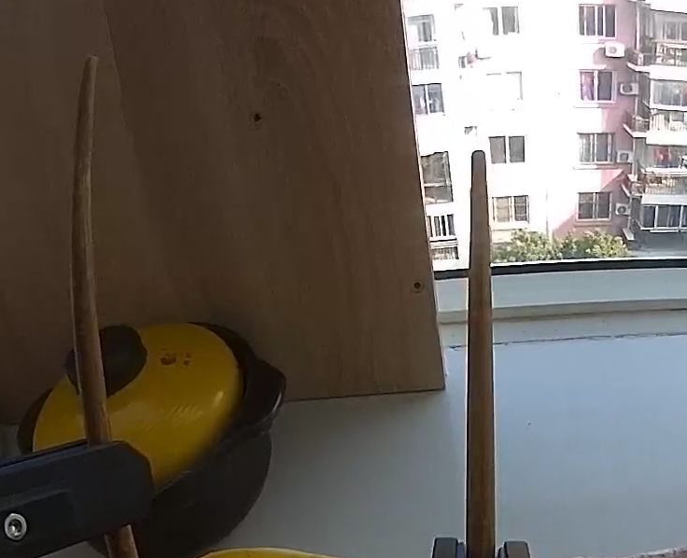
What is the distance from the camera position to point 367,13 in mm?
291

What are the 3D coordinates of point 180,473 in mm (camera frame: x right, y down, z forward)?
(-86, 94, 274)

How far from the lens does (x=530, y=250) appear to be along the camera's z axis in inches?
18.01

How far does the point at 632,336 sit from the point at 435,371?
0.532 ft

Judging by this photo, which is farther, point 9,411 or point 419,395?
point 9,411

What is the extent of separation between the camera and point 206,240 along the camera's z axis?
1.213 ft

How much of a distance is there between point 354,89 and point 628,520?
28.7 cm

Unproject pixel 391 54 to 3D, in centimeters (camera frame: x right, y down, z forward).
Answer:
(2.1, -12.4, 29.9)

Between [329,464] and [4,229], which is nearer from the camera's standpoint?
[329,464]

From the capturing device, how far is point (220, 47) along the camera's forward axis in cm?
31.1

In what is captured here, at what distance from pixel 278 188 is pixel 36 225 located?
0.629ft

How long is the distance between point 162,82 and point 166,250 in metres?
0.112

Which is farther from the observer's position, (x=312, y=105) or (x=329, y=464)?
(x=329, y=464)

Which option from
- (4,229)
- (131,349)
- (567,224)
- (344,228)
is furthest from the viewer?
(567,224)

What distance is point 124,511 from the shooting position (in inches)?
4.53

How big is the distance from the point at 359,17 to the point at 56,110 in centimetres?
20.5

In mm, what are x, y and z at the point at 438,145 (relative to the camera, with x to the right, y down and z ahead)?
(68, -104, 430)

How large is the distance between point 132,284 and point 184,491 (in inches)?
6.82

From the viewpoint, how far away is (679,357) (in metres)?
0.373

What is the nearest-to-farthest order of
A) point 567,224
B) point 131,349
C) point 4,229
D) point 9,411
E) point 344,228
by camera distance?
point 131,349, point 344,228, point 4,229, point 567,224, point 9,411

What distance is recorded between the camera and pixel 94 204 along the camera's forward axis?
369mm

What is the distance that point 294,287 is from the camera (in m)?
0.376

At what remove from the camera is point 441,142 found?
0.427 meters
